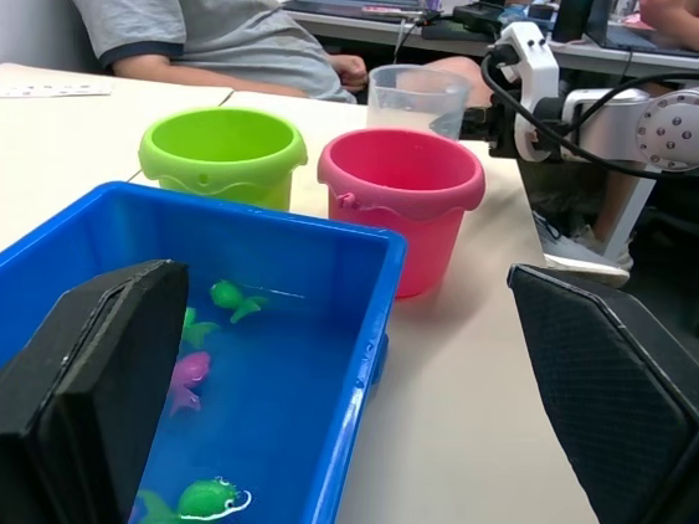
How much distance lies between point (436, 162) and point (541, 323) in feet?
1.039

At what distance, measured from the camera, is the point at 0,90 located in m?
0.684

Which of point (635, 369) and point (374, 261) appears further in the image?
point (374, 261)

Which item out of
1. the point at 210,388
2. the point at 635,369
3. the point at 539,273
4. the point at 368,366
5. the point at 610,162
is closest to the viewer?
the point at 635,369

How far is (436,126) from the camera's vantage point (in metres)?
0.458

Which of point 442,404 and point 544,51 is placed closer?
point 442,404

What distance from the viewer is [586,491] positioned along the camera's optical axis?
0.075m

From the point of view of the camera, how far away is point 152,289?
76 mm

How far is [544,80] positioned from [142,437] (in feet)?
1.431

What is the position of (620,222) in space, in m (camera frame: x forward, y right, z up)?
(1.326, 0.734, 0.106)

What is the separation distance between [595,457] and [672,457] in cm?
1.5

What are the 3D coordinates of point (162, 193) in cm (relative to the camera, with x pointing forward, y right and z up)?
(31.2, -12.2, 4.5)

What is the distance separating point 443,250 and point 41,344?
0.292m

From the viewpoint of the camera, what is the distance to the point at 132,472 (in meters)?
0.068

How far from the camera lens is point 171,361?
87 mm

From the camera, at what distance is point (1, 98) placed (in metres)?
0.682

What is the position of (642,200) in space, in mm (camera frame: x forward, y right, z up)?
(1272, 764, 161)

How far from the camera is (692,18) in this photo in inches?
43.74

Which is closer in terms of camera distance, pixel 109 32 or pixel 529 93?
pixel 529 93

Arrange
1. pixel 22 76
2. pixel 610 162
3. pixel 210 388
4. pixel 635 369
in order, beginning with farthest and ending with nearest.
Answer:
pixel 22 76 > pixel 610 162 > pixel 210 388 > pixel 635 369

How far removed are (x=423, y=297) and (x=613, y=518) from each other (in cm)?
30.3

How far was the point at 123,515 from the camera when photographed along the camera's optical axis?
0.216ft

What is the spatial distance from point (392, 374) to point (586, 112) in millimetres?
265
